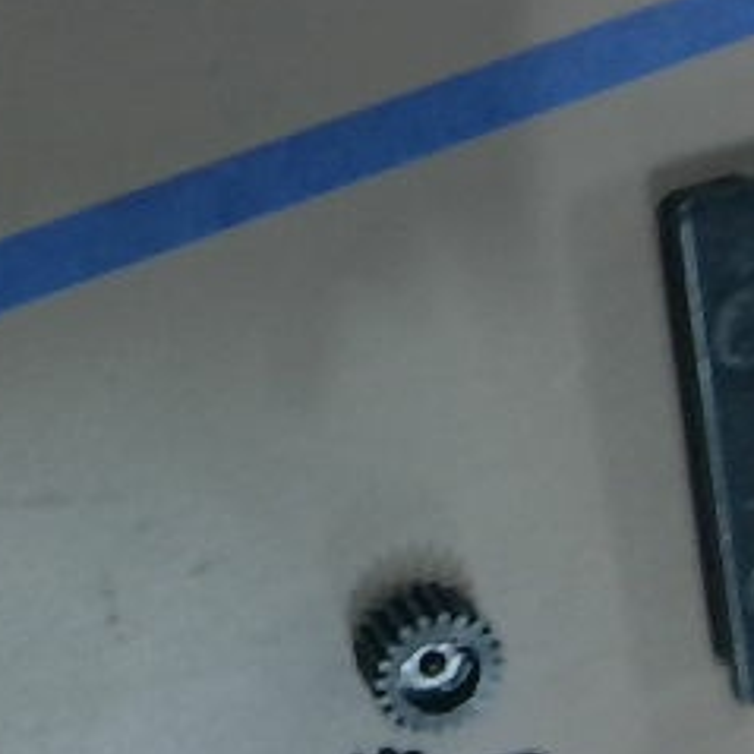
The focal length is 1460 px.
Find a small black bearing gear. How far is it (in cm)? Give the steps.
Location: (427, 651)
Endpoints: (398, 595), (462, 722)
Size in the image = √((462 - 398)² + (722 - 595)²) = 142 px
Physical size ≈ 2.3 cm
Depth = focal length · physical size / size in the image = 1460 · 2.3 / 142 = 23.6 cm
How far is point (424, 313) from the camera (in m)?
0.218
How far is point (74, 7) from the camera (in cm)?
19.3
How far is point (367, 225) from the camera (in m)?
0.212
